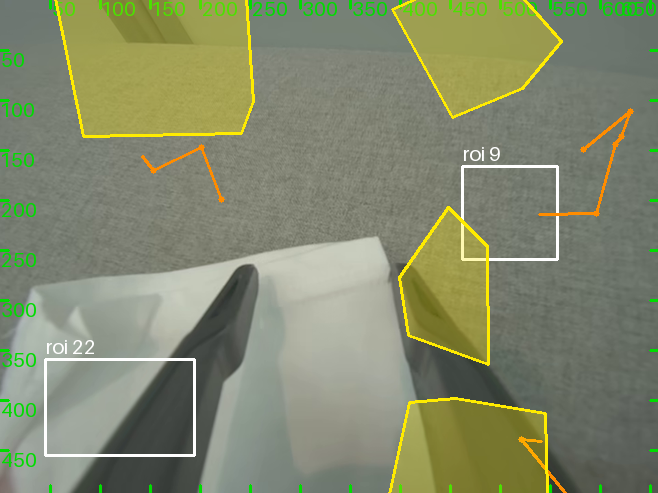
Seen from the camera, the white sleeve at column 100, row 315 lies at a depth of 9.9 cm.
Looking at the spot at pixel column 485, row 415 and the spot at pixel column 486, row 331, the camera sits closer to the spot at pixel column 485, row 415.
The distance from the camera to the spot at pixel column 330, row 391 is 9.7 cm.
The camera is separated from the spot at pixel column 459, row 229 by 11.3 cm.
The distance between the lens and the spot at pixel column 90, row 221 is 13.1 cm.
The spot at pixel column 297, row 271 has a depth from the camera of 11.2 cm.
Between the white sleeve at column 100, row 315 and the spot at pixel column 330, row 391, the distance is 7.3 cm.
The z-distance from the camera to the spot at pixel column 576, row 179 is 11.6 cm.
